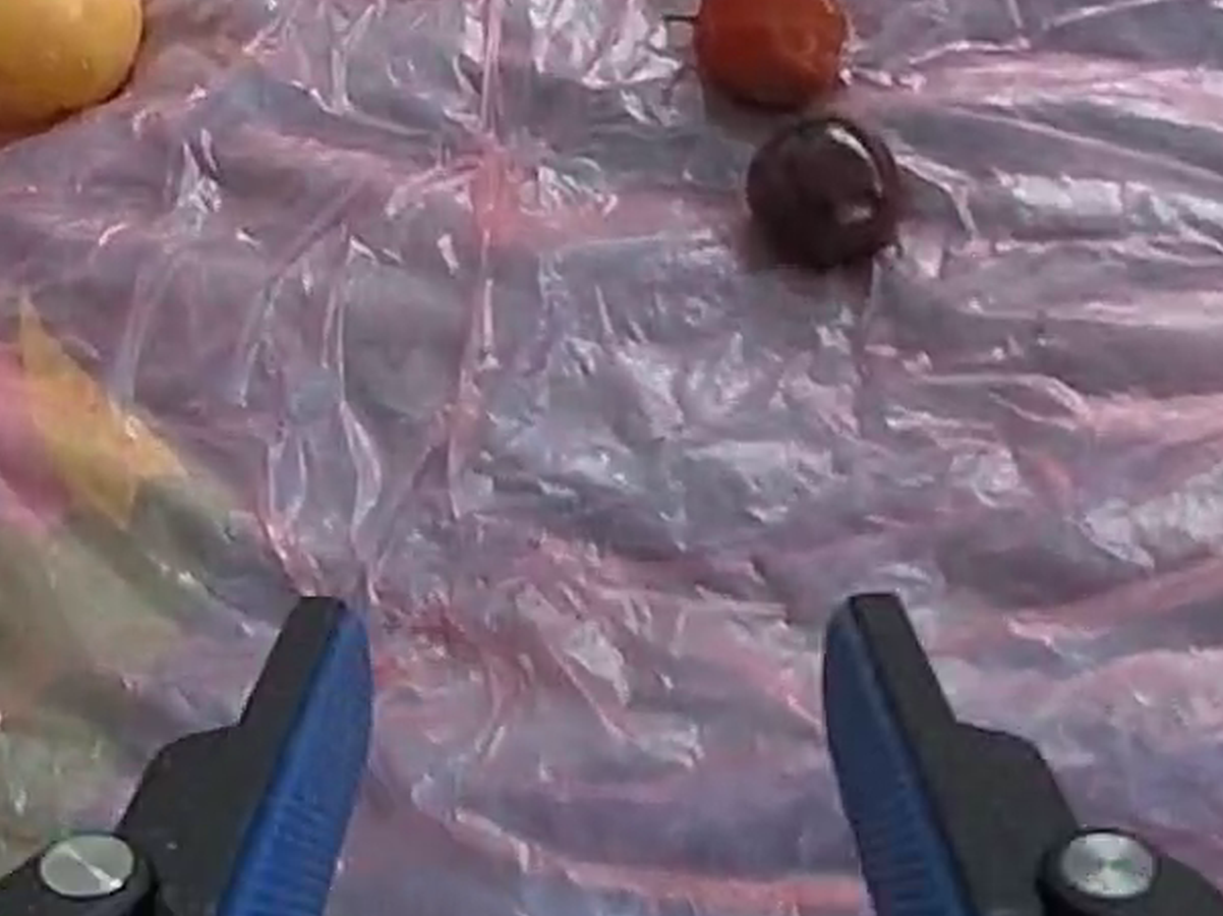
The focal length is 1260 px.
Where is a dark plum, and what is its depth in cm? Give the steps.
Pixel: (821, 194)
Edge pixels: (745, 191), (906, 191)
Size in the image = 906 - 745 = 161 px
True size ≈ 3.1 cm
Depth = focal length × true size / size in the image = 1260 × 3.1 / 161 = 24.3 cm
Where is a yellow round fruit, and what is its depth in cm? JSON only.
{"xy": [43, 27], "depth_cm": 27.9}
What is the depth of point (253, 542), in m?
0.208
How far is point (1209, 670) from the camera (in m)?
0.171
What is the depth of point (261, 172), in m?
0.261
